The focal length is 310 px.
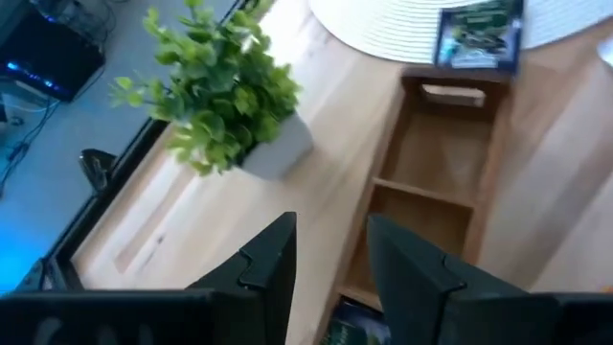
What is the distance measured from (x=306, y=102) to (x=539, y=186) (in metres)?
0.216

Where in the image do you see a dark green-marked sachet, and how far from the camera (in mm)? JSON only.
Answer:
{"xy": [341, 330], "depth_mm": 203}

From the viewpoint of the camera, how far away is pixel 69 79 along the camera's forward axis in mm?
2303

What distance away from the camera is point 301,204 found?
0.291m

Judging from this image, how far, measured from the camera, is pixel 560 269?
7.75 inches

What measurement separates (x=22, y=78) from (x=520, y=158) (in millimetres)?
2981

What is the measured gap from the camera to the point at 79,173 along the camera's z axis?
2.039 m

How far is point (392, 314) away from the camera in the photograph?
8.4 centimetres

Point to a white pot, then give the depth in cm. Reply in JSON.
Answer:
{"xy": [279, 151], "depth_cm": 26.5}

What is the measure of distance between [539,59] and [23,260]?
8.959 feet

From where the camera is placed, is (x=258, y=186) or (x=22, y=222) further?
(x=22, y=222)

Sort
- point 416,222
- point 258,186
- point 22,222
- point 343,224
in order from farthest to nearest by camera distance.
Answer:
point 22,222, point 258,186, point 343,224, point 416,222

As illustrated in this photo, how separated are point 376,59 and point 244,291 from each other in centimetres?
29.5

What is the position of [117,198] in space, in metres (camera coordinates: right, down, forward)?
(-0.252, 0.031, 0.405)

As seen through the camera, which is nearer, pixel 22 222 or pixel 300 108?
pixel 300 108

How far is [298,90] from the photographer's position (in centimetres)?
21.7

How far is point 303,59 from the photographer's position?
34.5 centimetres

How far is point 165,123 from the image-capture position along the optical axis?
407mm

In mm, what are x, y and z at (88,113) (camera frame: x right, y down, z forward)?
(-1597, -445, 2229)

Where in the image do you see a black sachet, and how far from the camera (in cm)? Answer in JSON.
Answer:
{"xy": [479, 34], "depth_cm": 26.8}

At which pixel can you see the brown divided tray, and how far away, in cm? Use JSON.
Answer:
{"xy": [441, 164], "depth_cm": 24.5}
